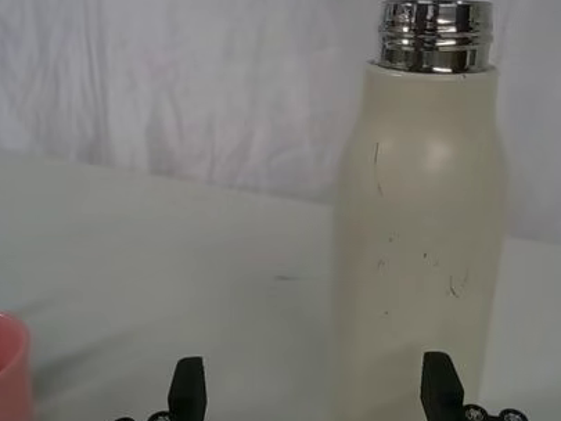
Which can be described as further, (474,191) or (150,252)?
(150,252)

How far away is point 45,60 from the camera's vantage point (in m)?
0.80

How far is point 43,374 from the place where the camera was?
35.6cm

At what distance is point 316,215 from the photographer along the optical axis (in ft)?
1.93

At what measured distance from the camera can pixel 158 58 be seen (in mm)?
715

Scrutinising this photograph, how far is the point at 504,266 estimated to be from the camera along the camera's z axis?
481mm

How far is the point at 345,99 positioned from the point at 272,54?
0.339ft

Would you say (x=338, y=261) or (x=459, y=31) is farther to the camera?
(x=338, y=261)

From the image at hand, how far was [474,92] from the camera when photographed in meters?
0.17

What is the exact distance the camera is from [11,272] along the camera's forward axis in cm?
48.6

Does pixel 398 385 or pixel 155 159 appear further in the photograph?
pixel 155 159

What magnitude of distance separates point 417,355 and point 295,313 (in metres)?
0.21

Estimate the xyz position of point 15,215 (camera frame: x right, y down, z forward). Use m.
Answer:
(-0.289, 0.005, 0.602)

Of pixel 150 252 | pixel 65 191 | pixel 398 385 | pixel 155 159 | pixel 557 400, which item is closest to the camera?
pixel 398 385

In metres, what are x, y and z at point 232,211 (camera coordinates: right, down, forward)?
(-0.053, 0.000, 0.601)

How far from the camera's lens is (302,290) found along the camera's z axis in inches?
17.58

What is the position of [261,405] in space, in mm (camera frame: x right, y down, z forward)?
(-11, 115, 326)

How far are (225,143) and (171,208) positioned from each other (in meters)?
0.14

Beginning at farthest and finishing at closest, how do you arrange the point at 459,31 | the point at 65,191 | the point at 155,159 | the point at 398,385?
the point at 155,159, the point at 65,191, the point at 398,385, the point at 459,31

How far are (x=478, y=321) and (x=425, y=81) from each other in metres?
0.09

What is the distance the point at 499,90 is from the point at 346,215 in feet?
1.33

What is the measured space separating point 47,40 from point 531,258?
69.9cm

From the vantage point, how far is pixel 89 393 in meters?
0.34
